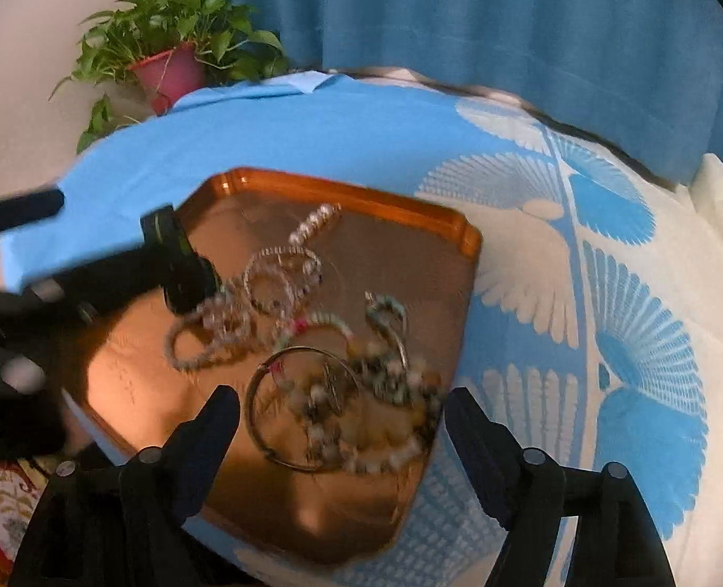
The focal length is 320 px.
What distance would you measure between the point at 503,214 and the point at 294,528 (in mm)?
271

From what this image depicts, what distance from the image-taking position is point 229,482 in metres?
0.13

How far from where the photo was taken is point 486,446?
0.08 m

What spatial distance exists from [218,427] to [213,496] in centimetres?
7.3

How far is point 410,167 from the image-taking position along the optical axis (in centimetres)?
30.2

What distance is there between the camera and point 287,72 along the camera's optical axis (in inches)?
20.28

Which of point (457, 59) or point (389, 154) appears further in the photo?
point (457, 59)

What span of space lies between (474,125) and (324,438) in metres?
0.43

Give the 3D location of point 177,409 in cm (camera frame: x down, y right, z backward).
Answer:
(6.6, -10.4, -15.4)

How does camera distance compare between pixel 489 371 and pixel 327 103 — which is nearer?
pixel 489 371

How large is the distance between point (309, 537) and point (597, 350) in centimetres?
20.6

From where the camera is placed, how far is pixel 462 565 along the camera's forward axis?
0.10 meters

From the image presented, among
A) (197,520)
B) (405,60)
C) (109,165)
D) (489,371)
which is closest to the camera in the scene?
(197,520)

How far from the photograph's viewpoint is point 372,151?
32.4cm

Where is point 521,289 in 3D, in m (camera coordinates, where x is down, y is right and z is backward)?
(-0.003, 0.111, -0.204)

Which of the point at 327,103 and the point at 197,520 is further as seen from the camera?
the point at 327,103

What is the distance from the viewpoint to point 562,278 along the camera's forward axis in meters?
0.21

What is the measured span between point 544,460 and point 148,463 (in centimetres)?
10.5

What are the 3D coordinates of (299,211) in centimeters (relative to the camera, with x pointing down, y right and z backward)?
(-6.8, -5.0, -25.6)

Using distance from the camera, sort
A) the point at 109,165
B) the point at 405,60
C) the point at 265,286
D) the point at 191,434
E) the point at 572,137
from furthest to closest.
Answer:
1. the point at 405,60
2. the point at 572,137
3. the point at 109,165
4. the point at 265,286
5. the point at 191,434

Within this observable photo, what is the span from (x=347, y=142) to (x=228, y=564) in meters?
0.39

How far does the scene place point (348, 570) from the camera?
0.339 ft

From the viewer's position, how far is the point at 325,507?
4.89 inches
